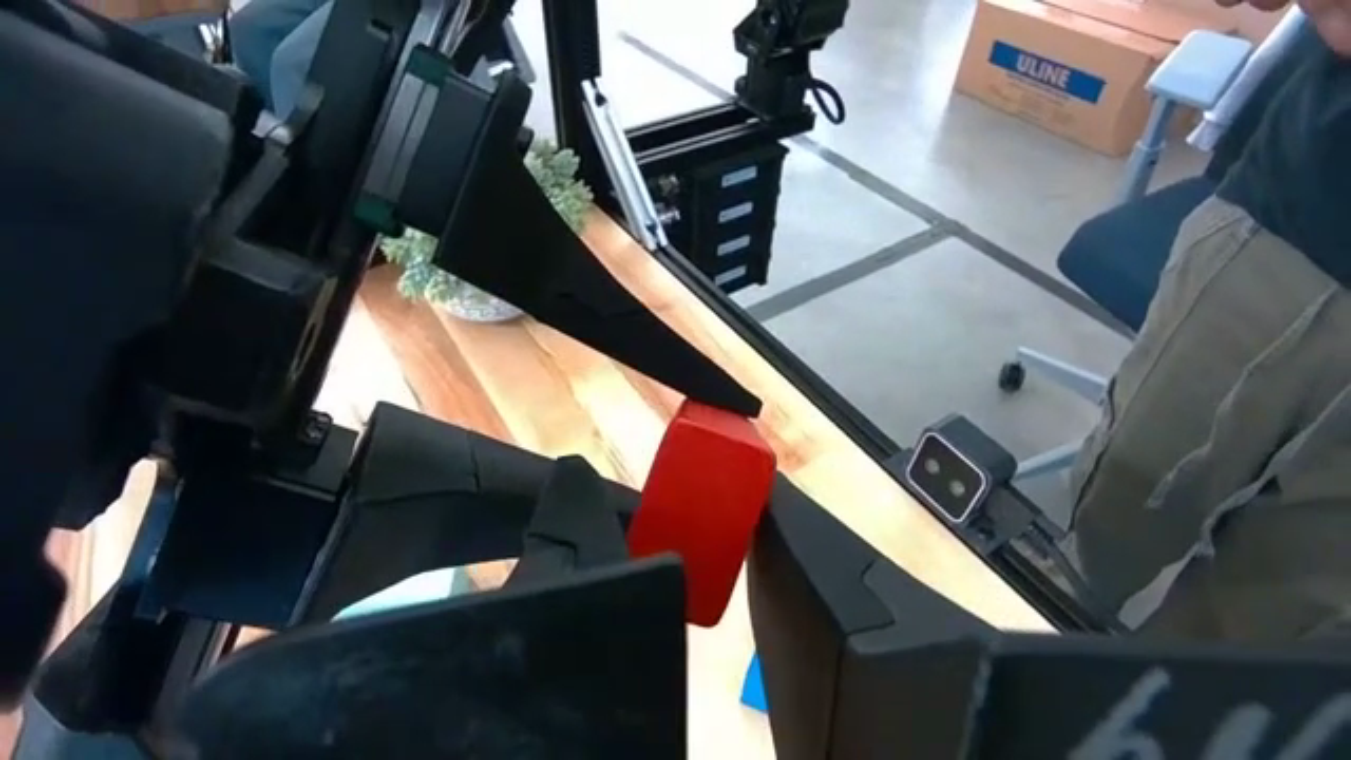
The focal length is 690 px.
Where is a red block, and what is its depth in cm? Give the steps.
Position in the image: (710, 482)
Opposite edges: (644, 490), (752, 534)
Span in pixels = √((752 - 644)² + (534 - 490)²) = 117 px
Physical span ≈ 1.6 cm
Depth = focal length × physical span / span in pixels = 690 × 1.6 / 117 = 9.4 cm
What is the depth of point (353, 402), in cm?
47.2
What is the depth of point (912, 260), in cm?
213.3
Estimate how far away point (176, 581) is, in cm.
10.1
